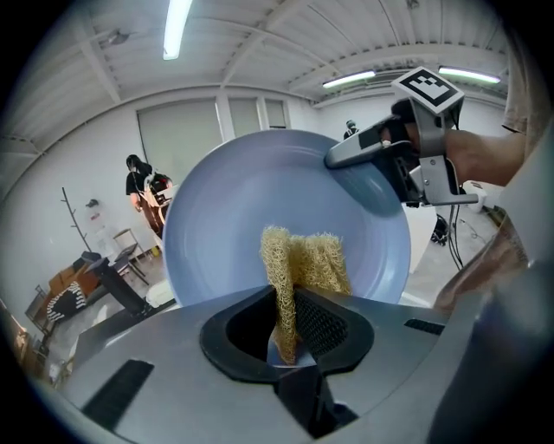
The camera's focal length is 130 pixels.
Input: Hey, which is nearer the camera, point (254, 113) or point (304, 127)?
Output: Point (254, 113)
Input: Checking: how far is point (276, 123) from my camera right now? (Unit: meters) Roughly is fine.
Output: Around 3.1 meters
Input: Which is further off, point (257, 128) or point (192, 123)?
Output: Point (257, 128)
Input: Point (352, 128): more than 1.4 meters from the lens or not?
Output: Yes
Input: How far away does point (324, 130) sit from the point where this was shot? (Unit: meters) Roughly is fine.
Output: Around 3.9 meters
